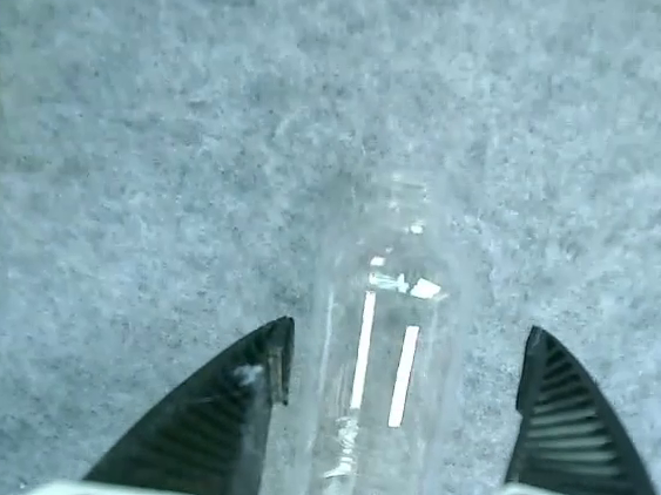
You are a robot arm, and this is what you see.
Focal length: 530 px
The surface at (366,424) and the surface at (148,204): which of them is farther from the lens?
the surface at (366,424)
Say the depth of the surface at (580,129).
144 mm
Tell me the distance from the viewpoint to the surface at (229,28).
135 mm
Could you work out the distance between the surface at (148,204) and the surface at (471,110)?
93 mm
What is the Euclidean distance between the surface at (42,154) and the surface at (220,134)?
48 mm
